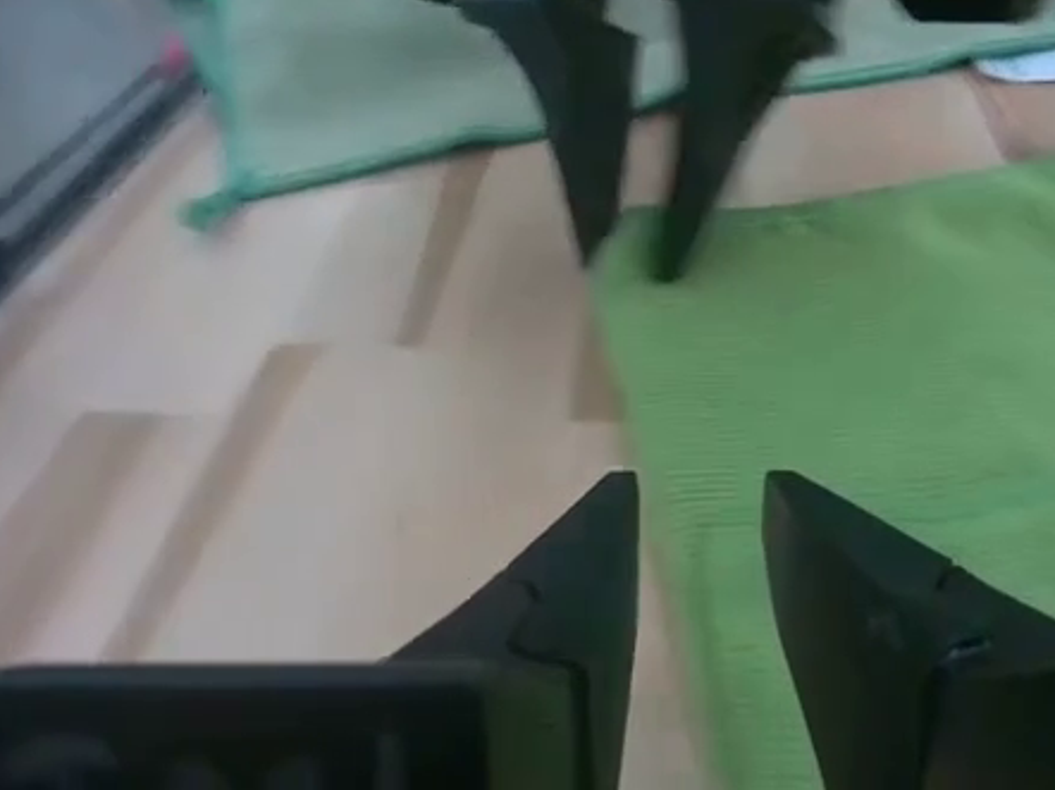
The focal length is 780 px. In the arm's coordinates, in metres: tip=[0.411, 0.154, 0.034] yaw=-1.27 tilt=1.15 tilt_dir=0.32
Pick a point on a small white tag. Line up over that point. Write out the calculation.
Small white tag: pixel (1044, 65)
Going straight down, the gripper lands at: (692, 658)
Offset right in the image ~ 0.150 m
Offset up in the image ~ 0.232 m
Image right, in the arm's axes = (cos(yaw), sin(yaw)) = (cos(-1.27), sin(-1.27)) = (0.296, -0.955)
Image up, in the arm's axes = (-sin(yaw), cos(yaw)) = (0.955, 0.296)
Move = offset right * image right + offset up * image up = 0.150 * (0.296, -0.955) + 0.232 * (0.955, 0.296) = (0.266, -0.075) m
Goal = tip + move = (0.411, 0.154) + (0.266, -0.075) = (0.677, 0.079) m
Length of the move = sqrt(0.266**2 + (-0.075)**2) = 0.276 m
Lined up already (within 0.02 m)? 0.276 >= 0.02, so no
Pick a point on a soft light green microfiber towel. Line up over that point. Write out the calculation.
Soft light green microfiber towel: pixel (1049, 349)
Going straight down, the gripper lands at: (692, 658)
Offset right in the image ~ 0.094 m
Offset up in the image ~ 0.077 m
Image right, in the arm's axes = (cos(yaw), sin(yaw)) = (cos(-1.27), sin(-1.27)) = (0.296, -0.955)
Image up, in the arm's axes = (-sin(yaw), cos(yaw)) = (0.955, 0.296)
Move = offset right * image right + offset up * image up = 0.094 * (0.296, -0.955) + 0.077 * (0.955, 0.296) = (0.101, -0.067) m
Goal = tip + move = (0.411, 0.154) + (0.101, -0.067) = (0.512, 0.087) m
Length of the move = sqrt(0.101**2 + (-0.067)**2) = 0.121 m
Lined up already (within 0.02 m)? 0.121 >= 0.02, so no
